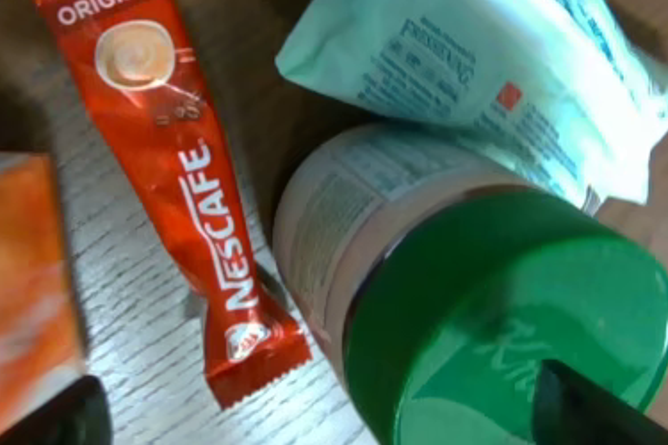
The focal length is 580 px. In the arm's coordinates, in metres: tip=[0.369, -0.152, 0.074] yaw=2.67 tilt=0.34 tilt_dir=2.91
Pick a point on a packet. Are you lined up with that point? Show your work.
Packet: at (458, 34)
Where the gripper would land: (230, 261)
Error right in the picture: about 0.052 m
Error up in the picture: about 0.057 m
Picture right, in the arm's axes = (cos(yaw), sin(yaw)) = (cos(2.67), sin(2.67)) = (-0.891, 0.454)
Picture up, in the arm's axes = (-sin(yaw), cos(yaw)) = (-0.454, -0.891)
Move = error right * picture right + error up * picture up = 0.052 * (-0.891, 0.454) + 0.057 * (-0.454, -0.891) = (-0.072, -0.027) m
Target = tip + move = (0.369, -0.152) + (-0.072, -0.027) = (0.297, -0.179) m
Length of the move = sqrt((-0.072)^2 + (-0.027)^2) = 0.077 m
Lined up (within 0.02 m)? 0.077 >= 0.02, so no
